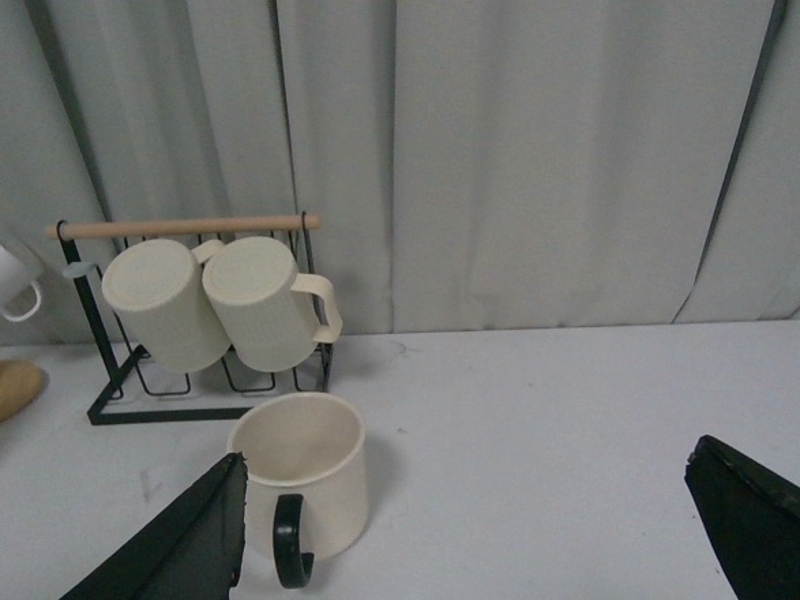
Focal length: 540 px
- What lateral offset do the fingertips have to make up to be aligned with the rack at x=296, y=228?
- The arm's lateral step to align the jaws with the rack is 0.103 m left.
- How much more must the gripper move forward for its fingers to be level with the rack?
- Measured along the approach axis, the fingertips are short of the rack by 0.390 m.
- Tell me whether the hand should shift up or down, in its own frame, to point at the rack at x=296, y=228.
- In the gripper's own frame, pointing straight at the rack at x=296, y=228 requires the gripper to move down.
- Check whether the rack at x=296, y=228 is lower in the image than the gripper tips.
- No.
